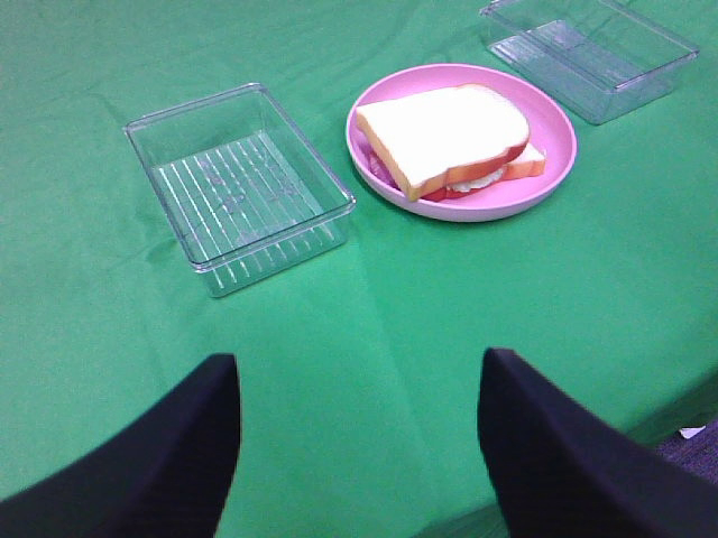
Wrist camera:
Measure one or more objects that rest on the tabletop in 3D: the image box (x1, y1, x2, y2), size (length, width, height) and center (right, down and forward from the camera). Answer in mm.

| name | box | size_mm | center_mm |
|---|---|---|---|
| clear plastic container | [125, 83, 356, 297] | [187, 133, 47] | [-103, -74, 476] |

